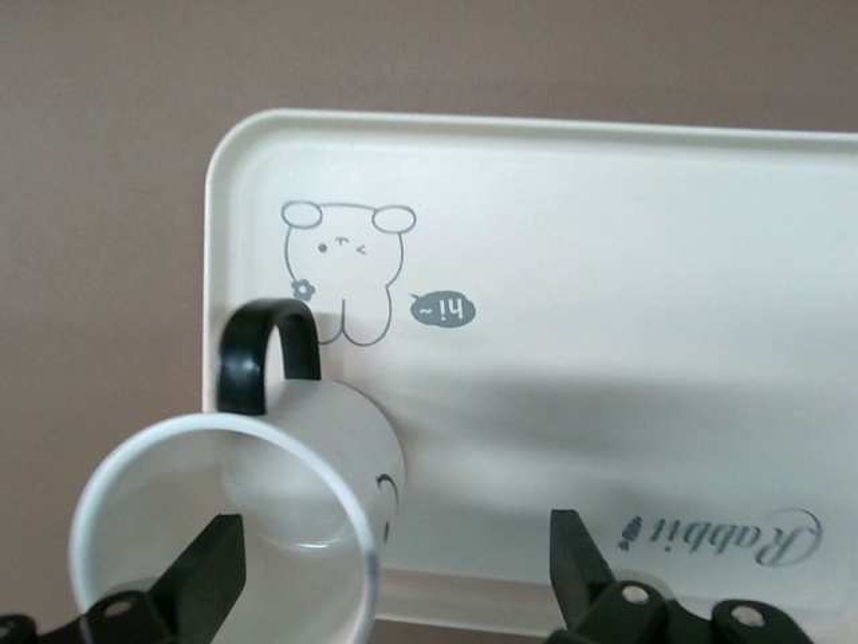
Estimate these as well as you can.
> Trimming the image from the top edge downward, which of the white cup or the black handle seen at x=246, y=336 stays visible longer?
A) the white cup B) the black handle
A
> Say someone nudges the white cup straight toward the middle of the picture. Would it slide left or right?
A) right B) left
A
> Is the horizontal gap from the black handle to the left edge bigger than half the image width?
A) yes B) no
B
